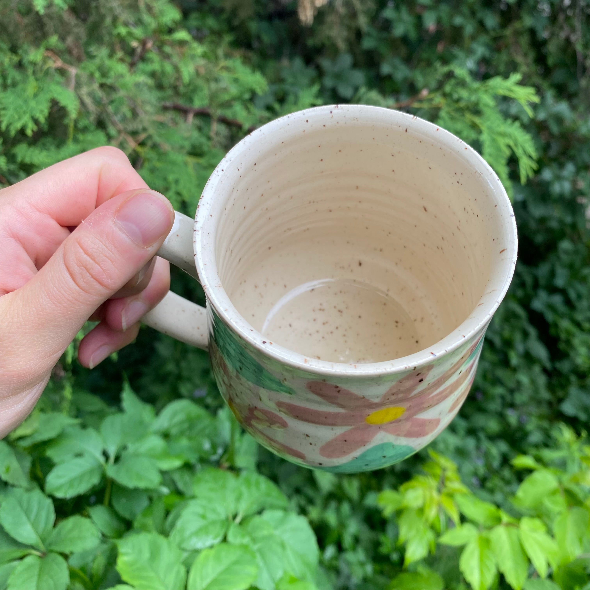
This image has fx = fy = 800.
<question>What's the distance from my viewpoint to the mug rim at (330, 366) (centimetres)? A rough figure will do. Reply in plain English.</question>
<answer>Its depth is about 19 cm.</answer>
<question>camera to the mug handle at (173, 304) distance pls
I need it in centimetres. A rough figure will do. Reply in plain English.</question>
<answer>Maybe 26 cm.</answer>
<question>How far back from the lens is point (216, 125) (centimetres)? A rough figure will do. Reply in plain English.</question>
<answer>Maybe 34 cm.</answer>
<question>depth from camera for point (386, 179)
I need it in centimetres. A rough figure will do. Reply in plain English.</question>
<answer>I'd estimate 26 cm.</answer>
